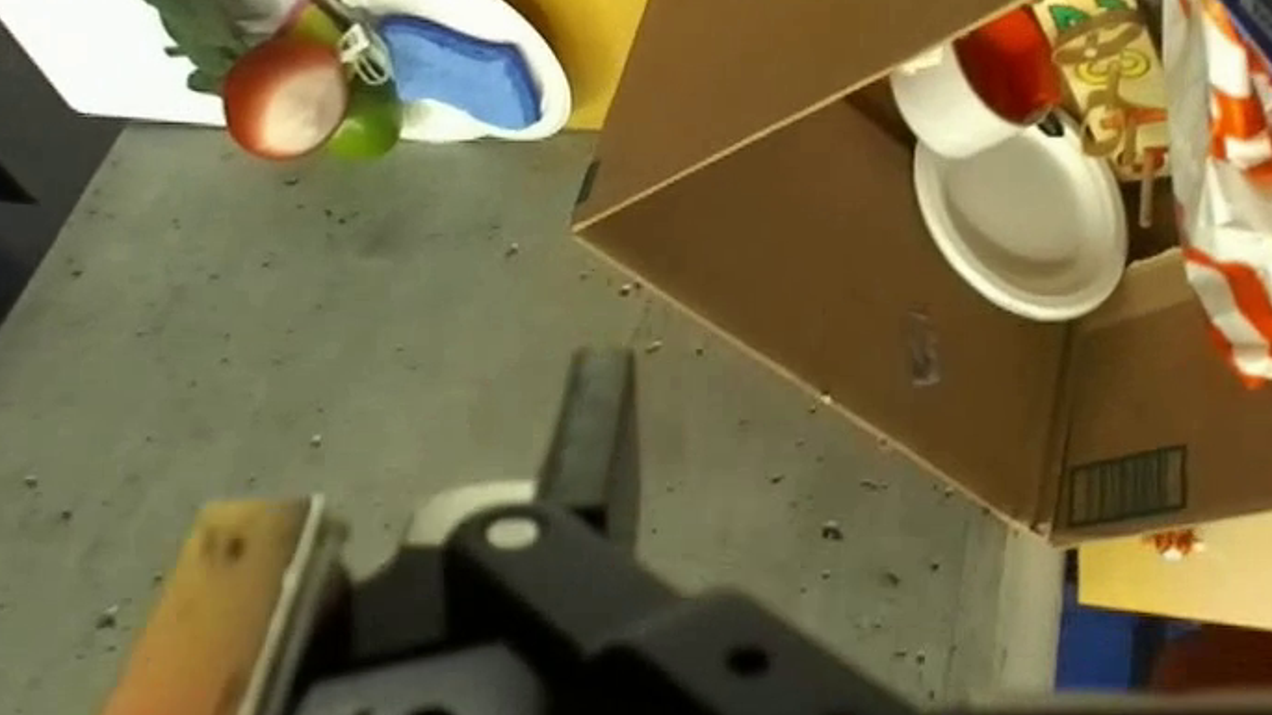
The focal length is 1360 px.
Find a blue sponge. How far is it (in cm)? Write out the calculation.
Pixel: (468, 73)
Endpoints: (391, 53), (538, 98)
Span in pixels = √((538 - 391)² + (98 - 53)²) = 154 px
Actual span ≈ 10.7 cm
Depth = focal length × actual span / span in pixels = 1360 × 10.7 / 154 = 94.5 cm
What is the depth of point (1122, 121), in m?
0.80
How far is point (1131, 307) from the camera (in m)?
0.82
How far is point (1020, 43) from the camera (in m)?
0.76
